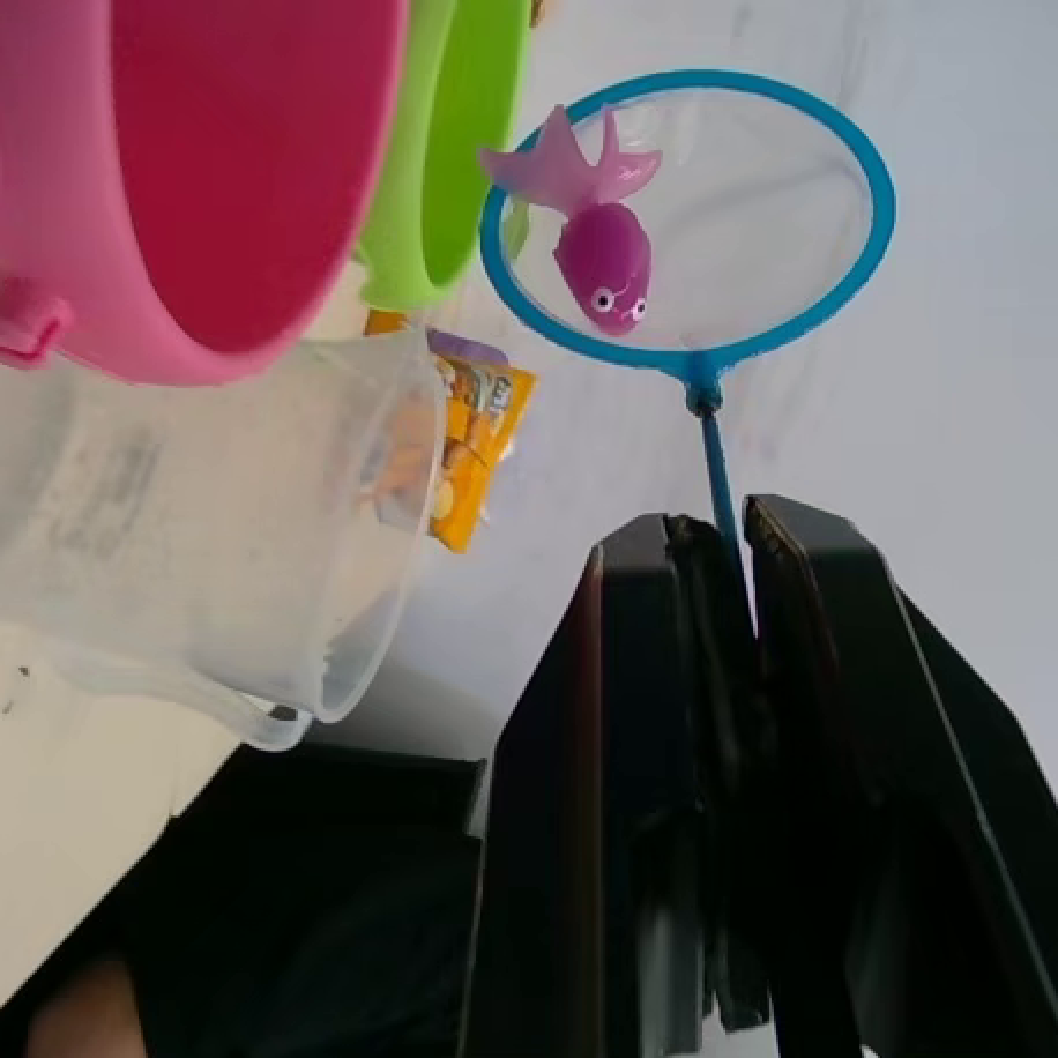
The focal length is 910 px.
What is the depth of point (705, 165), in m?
0.176
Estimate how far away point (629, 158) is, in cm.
14.6
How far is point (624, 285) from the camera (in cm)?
15.6
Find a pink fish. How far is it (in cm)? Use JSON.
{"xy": [599, 232], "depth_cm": 15.2}
